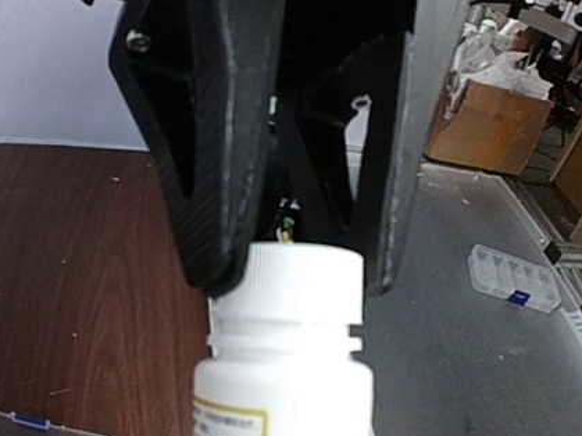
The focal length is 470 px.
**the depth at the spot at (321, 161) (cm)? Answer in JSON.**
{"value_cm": 12.2}

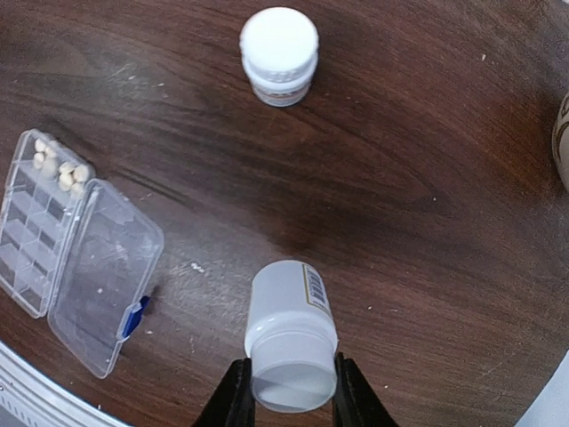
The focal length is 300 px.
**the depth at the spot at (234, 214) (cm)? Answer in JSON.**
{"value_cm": 17.1}

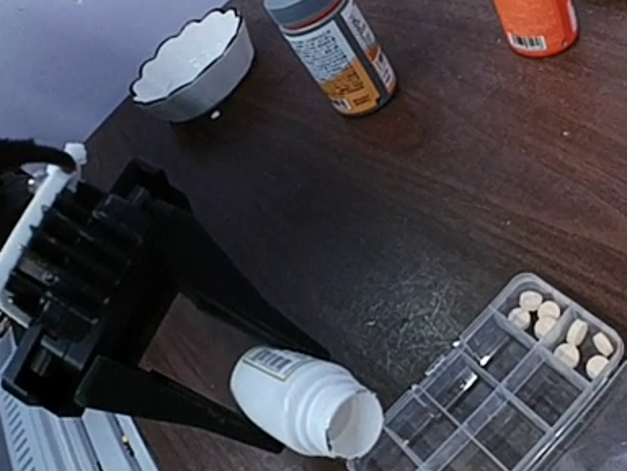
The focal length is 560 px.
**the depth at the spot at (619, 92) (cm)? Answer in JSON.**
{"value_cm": 30.1}

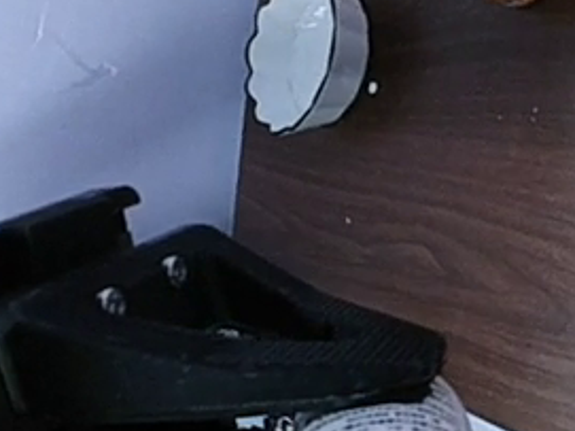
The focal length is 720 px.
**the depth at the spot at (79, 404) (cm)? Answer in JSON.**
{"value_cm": 12.9}

